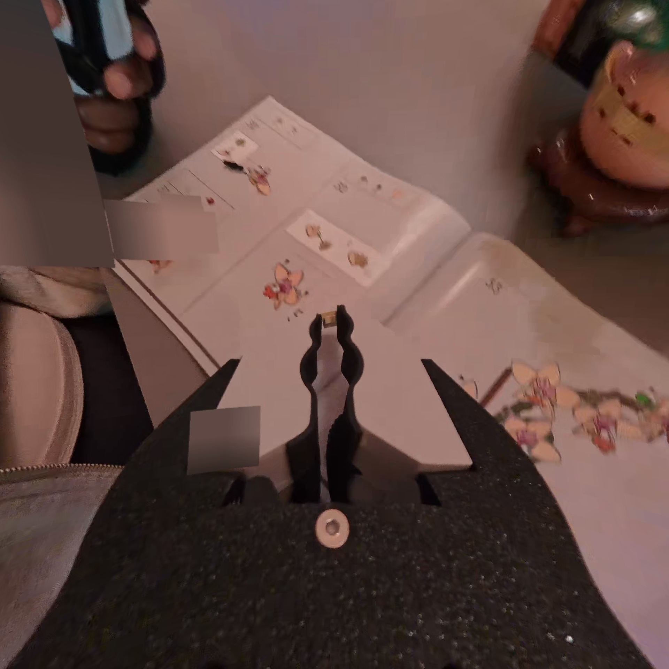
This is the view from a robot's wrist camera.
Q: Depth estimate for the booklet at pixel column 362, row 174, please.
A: 201 mm
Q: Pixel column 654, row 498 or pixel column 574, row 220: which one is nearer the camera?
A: pixel column 654, row 498
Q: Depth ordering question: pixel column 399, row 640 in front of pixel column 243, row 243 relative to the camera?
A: yes
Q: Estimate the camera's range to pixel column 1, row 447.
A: 164 mm
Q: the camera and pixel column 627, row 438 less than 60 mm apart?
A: no
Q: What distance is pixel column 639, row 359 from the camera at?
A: 151 mm
